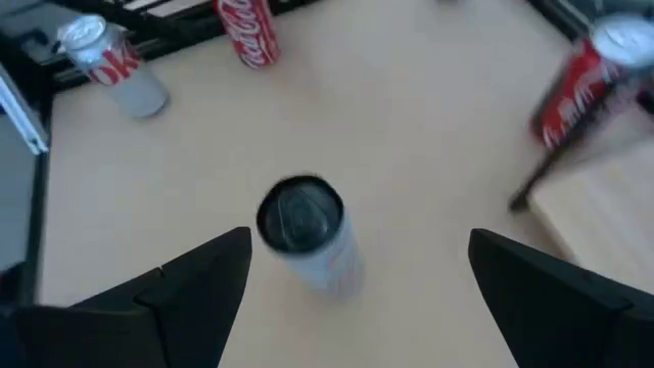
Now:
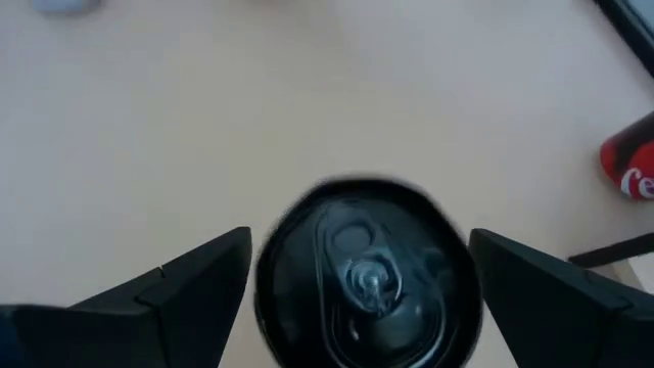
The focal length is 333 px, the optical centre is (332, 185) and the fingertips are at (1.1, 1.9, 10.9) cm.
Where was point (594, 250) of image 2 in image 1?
[519, 192]
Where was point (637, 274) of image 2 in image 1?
[537, 202]
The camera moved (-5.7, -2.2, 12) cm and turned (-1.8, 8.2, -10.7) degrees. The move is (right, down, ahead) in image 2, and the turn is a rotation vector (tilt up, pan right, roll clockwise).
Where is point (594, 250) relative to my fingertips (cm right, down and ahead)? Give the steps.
Match in image 1: (519, 192)
Lens distortion: small
Without the rotation = (519, 192) rotated by (1.8, -8.2, 10.7) degrees = (457, 210)
Parallax in x = 457 - 594 = -137 px
Pixels from centre = 457 - 332 = 125 px
Depth = (focal length * move right - pixels from centre * move ahead) / parallax = (333 * (-5.7) - 125 * 12) / (-137) = (-1898.1 - 1500) / (-137) = -3398.1 / (-137) = 24.8 cm
Right of the camera ~ 19.8 cm
Down from the camera ~ 4.9 cm
Offset = (right, down, depth) - fingertips = (19.8, 4.9, 24.8) - (1.1, 1.9, 10.9) = (18.7, 3.0, 13.9) cm
Would closing now pinch that exact spot? no
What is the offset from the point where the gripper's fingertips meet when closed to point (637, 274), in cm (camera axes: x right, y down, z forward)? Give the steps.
Match in image 1: (537, 202)
Lens distortion: small
Without the rotation = (537, 202) rotated by (1.8, -8.2, 10.7) degrees = (471, 221)
Parallax in x = 471 - 637 = -166 px
Pixels from centre = 471 - 332 = 139 px
Depth = (focal length * move right - pixels from centre * move ahead) / parallax = (333 * (-5.7) - 139 * 12) / (-166) = (-1898.1 - 1668) / (-166) = -3566.1 / (-166) = 21.5 cm
Right of the camera ~ 20.0 cm
Down from the camera ~ 5.8 cm
Offset = (right, down, depth) - fingertips = (20.0, 5.8, 21.5) - (1.1, 1.9, 10.9) = (18.9, 3.9, 10.6) cm
Would closing now pinch that exact spot? no
